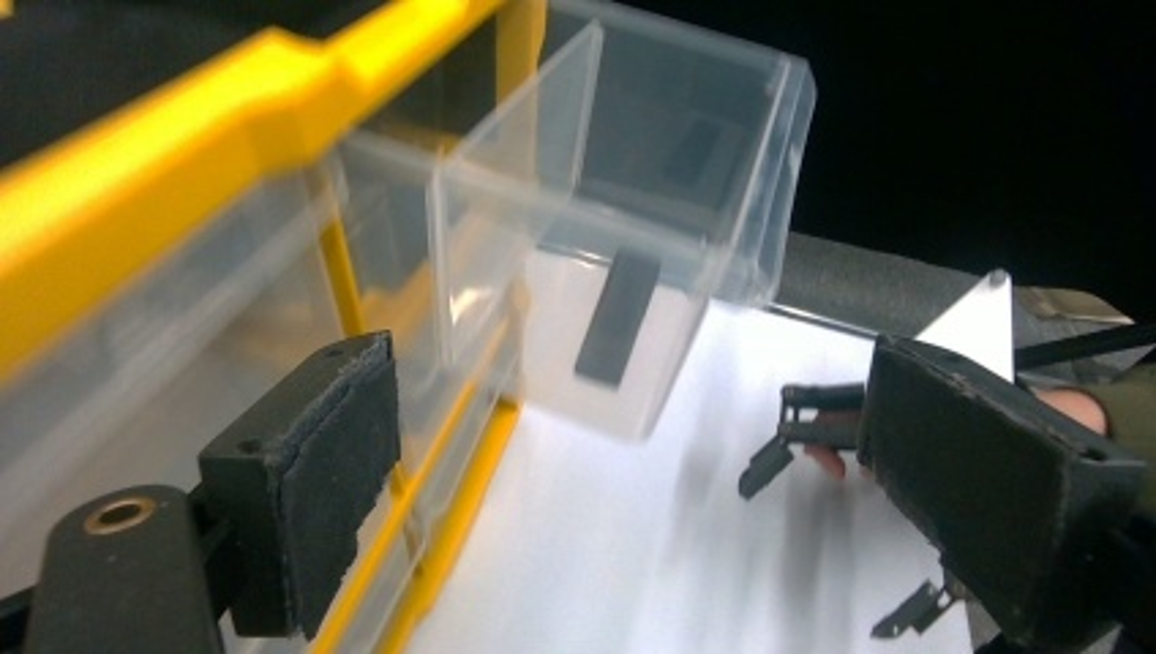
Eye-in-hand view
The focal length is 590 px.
Query: distance from camera to the dark block? I need it in inches. Digits only.
Result: 6
